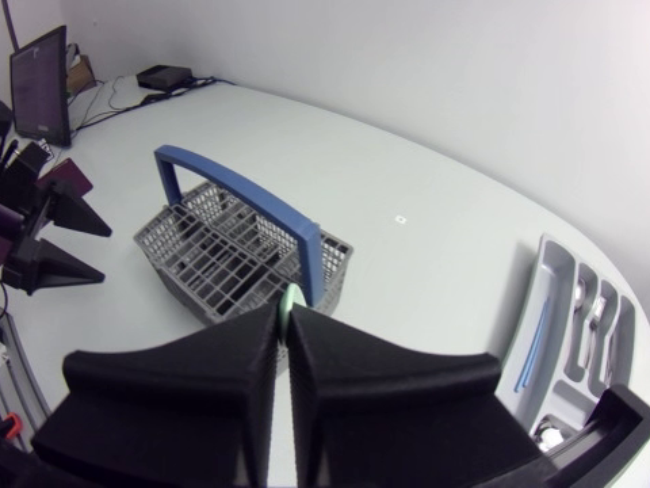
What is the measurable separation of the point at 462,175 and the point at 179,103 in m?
0.83

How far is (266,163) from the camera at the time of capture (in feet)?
2.01

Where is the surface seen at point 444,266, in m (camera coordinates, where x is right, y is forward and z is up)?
(0.193, 0.468, -0.037)

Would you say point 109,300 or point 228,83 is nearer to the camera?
point 109,300

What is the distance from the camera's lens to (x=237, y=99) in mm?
819

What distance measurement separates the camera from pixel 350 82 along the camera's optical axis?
2.264 feet

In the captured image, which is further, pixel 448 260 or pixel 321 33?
pixel 321 33

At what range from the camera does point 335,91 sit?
73.5 cm

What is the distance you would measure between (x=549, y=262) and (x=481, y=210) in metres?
0.17

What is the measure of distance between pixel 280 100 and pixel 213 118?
0.20m

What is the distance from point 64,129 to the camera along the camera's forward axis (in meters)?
0.61

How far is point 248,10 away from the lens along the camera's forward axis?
26.06 inches

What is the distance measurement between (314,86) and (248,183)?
64.1 centimetres

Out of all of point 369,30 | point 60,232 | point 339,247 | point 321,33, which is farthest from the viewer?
point 321,33

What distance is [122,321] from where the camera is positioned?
0.37 m

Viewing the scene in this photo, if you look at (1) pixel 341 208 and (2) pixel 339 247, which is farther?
(1) pixel 341 208

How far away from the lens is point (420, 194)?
0.57 meters

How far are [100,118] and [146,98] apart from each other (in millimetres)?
181

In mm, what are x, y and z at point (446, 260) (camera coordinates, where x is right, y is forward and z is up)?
(198, 474, -29)

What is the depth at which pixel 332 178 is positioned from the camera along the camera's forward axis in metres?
0.59

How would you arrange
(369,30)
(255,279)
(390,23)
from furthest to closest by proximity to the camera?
(369,30) → (390,23) → (255,279)

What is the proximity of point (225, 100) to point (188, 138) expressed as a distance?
22.3cm

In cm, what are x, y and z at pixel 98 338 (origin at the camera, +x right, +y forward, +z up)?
(-32.3, 34.3, -14.4)
